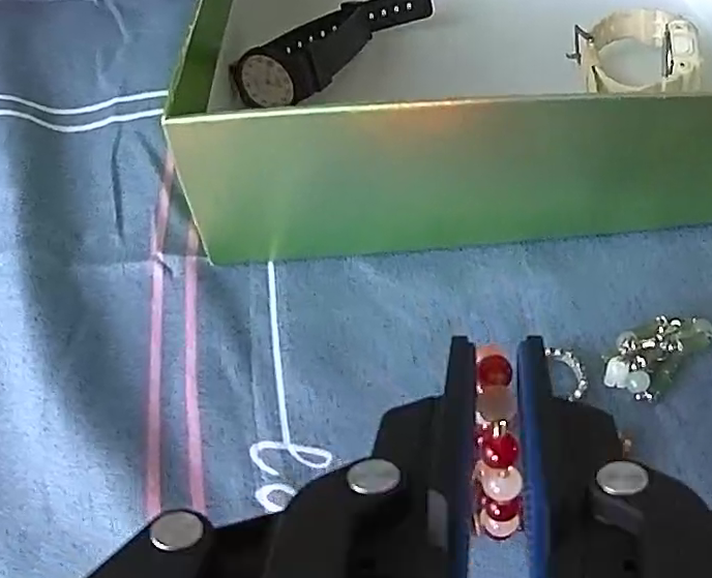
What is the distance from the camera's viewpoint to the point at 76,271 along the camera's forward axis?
0.790 ft

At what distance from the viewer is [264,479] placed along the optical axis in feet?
0.639

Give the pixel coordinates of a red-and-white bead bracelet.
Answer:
(499,453)

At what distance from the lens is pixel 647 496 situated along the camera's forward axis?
0.074 metres

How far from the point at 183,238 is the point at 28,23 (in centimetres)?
23.1

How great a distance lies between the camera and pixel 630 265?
0.228 meters

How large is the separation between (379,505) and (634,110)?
15.5 centimetres

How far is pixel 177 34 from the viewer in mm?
328

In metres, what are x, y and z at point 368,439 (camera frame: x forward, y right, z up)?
(0.200, 0.003, -0.048)

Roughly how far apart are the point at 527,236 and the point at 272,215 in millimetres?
94

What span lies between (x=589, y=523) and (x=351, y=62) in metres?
0.266

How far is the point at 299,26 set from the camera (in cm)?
31.7

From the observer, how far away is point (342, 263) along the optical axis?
0.239 m

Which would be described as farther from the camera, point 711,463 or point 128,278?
point 128,278

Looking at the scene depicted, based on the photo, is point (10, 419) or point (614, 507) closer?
point (614, 507)

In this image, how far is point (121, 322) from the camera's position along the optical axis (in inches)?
8.98

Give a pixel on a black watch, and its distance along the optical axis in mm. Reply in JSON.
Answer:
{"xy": [326, 44], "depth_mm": 272}

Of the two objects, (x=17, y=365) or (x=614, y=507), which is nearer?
(x=614, y=507)

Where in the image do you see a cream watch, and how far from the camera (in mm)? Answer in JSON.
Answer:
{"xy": [635, 50], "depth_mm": 281}

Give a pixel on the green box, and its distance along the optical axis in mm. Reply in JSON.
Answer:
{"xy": [522, 179], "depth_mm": 205}

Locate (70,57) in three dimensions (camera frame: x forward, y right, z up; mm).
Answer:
(325, -171, 124)
